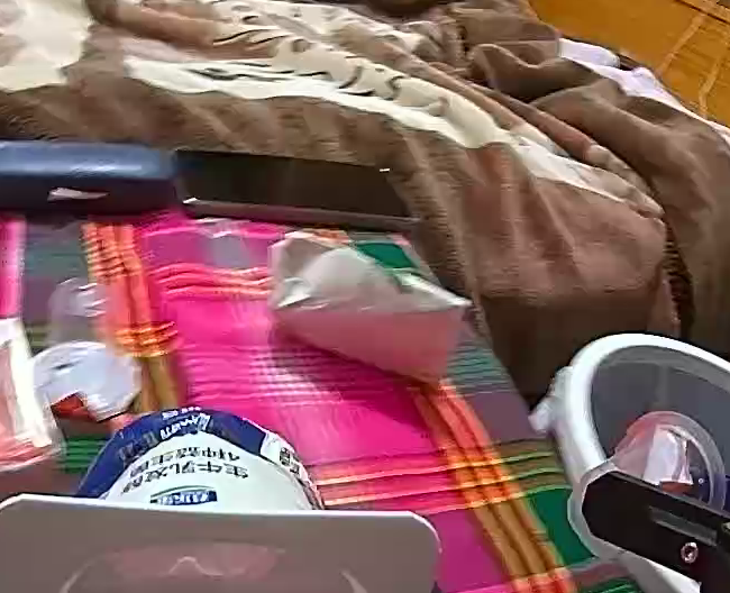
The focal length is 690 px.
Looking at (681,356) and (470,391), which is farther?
(681,356)

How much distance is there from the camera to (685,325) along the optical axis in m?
0.83

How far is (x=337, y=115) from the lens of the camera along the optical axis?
2.304ft

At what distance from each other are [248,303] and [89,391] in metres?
0.10

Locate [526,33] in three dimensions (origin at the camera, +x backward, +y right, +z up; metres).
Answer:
(-1.367, 0.360, 0.554)

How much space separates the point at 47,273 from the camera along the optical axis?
308 millimetres

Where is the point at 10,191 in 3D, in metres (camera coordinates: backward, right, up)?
(-0.336, -0.188, 0.061)

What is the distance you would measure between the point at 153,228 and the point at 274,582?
30.7 centimetres

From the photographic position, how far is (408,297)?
0.29m

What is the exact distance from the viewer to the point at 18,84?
57.2cm

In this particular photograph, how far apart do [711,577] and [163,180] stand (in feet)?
1.08

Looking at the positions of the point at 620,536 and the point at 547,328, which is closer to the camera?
the point at 620,536

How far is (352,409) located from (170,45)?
0.82 m

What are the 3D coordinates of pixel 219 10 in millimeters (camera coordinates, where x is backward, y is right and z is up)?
(-1136, -233, 512)

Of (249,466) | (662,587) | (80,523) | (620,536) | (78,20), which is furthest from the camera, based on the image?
(78,20)

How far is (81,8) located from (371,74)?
50.5cm

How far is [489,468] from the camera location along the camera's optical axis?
281mm

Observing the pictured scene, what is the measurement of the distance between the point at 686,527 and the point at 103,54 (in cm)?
84.6

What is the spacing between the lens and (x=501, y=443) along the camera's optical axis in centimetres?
29.8

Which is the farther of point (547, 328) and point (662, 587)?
point (547, 328)

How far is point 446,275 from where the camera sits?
2.261 feet

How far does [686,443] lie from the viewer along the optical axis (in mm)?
199

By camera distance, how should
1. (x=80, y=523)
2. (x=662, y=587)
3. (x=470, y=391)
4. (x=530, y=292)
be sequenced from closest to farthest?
(x=80, y=523) < (x=662, y=587) < (x=470, y=391) < (x=530, y=292)
